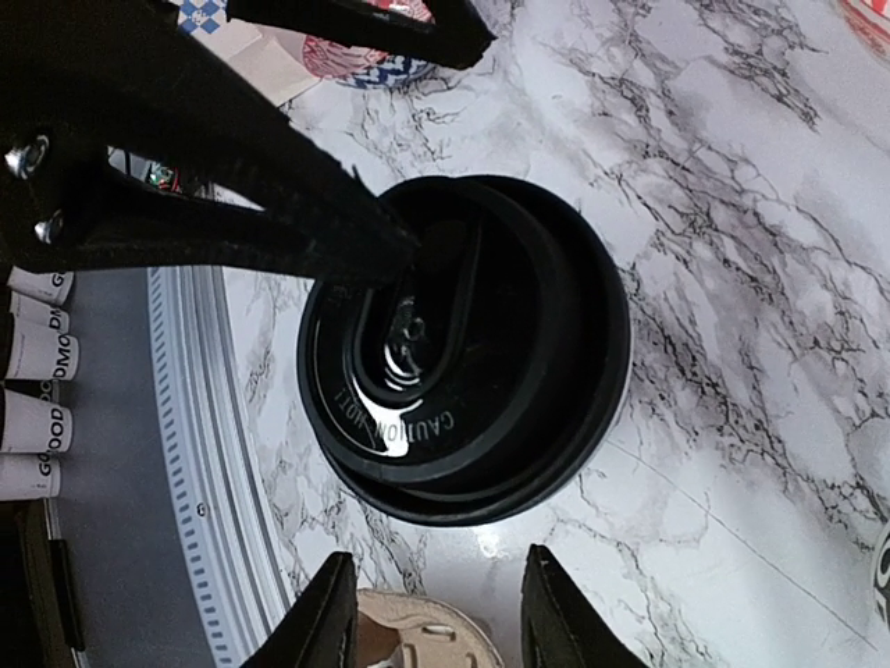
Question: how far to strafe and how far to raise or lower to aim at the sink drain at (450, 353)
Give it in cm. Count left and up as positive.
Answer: sink drain not found

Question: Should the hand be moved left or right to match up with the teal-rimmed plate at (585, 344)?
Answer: not in this picture

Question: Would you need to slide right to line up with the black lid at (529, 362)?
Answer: yes

